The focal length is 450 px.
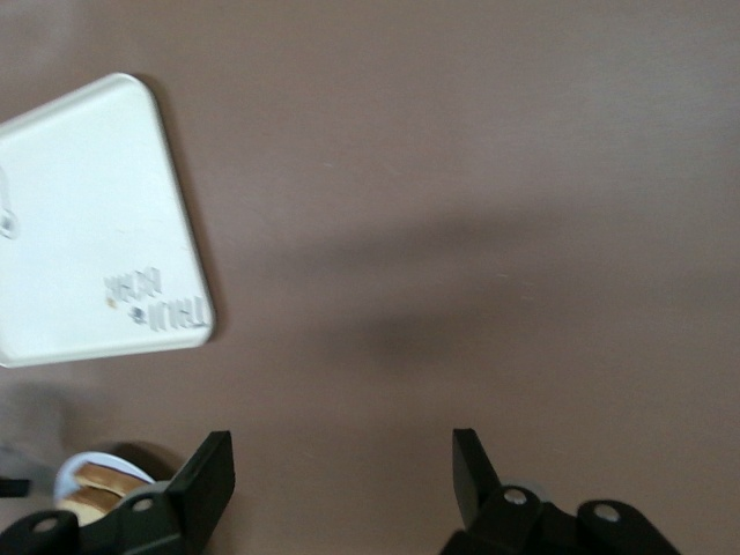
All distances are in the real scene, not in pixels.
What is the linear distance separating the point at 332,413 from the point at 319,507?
0.360ft

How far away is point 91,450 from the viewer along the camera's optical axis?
563 mm

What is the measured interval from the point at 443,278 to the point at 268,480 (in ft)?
0.951

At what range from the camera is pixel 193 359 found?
46.4 centimetres

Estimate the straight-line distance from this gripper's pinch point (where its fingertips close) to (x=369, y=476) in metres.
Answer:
0.283

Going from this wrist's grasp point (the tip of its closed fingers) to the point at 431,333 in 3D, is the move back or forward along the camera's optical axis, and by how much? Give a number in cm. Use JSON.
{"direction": "forward", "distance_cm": 20.0}

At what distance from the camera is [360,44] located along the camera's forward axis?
0.334 meters

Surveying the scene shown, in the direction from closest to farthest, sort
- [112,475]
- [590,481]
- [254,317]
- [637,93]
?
1. [637,93]
2. [590,481]
3. [254,317]
4. [112,475]

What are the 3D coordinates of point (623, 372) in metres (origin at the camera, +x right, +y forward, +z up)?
(0.180, 0.319, -0.067)

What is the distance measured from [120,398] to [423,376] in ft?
1.221

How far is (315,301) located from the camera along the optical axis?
39.6 cm

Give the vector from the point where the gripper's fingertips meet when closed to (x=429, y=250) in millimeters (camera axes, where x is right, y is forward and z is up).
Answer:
(55, 186, 82)

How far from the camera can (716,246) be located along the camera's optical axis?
11.13 inches

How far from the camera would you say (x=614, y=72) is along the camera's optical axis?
11.08 inches

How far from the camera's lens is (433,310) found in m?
0.360

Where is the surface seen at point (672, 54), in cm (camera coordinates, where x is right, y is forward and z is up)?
(18.2, 26.9, 13.6)

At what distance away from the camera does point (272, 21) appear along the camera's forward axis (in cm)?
35.5

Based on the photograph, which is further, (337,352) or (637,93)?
(337,352)

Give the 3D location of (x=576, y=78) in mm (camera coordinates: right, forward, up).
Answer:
(133, 289, 131)

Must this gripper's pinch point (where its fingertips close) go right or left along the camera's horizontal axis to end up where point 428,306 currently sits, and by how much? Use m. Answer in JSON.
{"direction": "right", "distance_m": 0.055}

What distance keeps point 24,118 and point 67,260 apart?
0.508ft

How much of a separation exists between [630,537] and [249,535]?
1.645 ft

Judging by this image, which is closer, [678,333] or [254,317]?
[678,333]

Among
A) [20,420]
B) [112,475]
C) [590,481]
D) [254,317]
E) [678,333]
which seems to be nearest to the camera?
[678,333]

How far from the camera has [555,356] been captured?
333 mm

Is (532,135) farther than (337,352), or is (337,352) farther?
(337,352)

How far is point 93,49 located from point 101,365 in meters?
0.339
